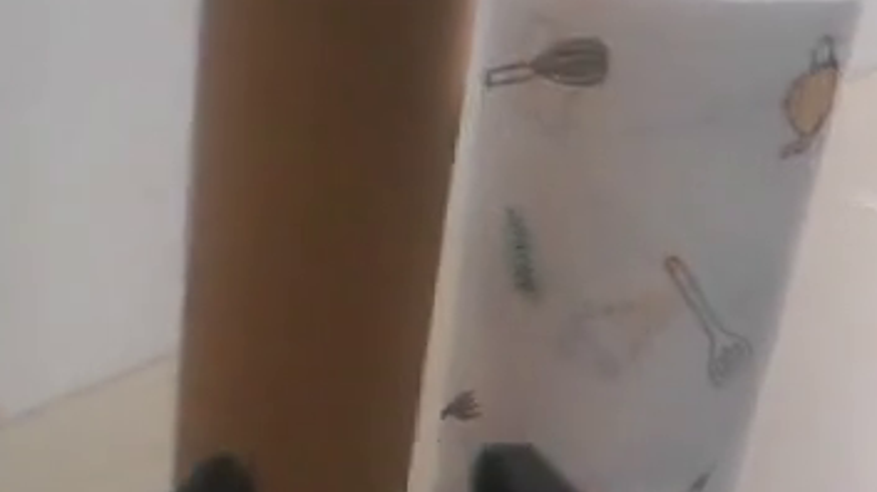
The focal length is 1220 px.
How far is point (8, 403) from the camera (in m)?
0.53
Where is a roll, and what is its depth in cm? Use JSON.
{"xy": [662, 73], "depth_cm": 25.3}
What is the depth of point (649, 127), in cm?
25.8
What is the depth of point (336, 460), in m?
0.23
